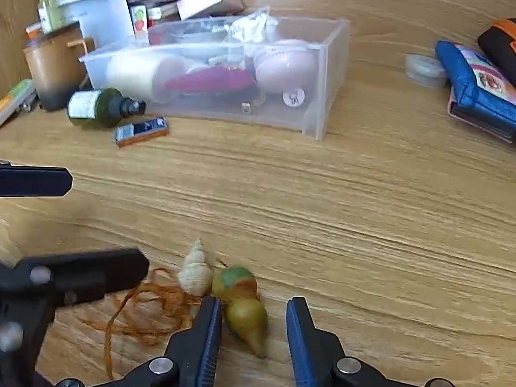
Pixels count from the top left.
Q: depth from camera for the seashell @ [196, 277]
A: ~5 in
